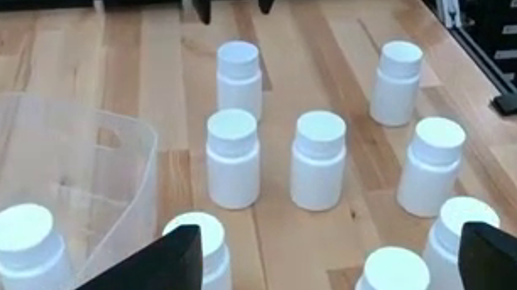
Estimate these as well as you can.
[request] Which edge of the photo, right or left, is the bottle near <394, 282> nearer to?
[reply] right
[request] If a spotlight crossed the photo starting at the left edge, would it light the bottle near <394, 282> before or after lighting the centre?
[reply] after
